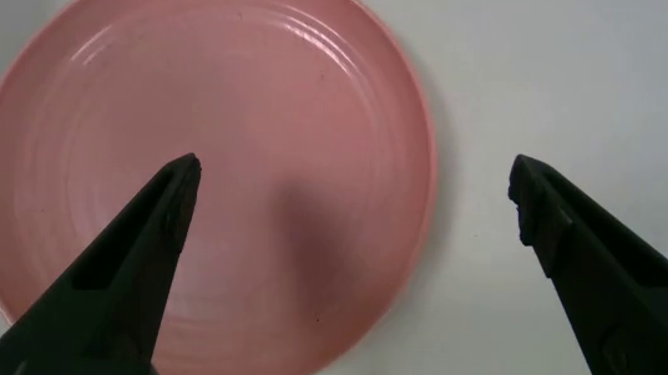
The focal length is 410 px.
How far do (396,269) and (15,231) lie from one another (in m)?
0.146

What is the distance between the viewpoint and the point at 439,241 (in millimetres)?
150

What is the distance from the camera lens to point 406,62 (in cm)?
14.8

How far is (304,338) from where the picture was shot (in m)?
0.143

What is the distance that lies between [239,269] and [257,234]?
14 mm

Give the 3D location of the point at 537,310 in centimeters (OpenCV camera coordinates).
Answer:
(7.2, 4.3, 14.4)

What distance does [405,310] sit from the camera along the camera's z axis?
0.146 meters

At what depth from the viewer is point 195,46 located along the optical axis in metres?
0.164

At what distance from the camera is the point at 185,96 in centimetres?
16.3

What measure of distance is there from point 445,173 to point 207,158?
0.092 metres

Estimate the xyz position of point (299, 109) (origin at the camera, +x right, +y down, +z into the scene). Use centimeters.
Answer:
(-1.4, -3.1, 15.9)

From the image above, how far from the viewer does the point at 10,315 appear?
0.143m

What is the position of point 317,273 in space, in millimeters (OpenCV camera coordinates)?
(-6, 32, 150)

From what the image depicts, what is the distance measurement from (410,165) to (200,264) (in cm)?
8.6

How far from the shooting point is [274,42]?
0.162 metres

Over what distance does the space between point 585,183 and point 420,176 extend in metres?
0.063

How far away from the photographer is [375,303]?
0.465 ft

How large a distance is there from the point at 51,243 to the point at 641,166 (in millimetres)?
226
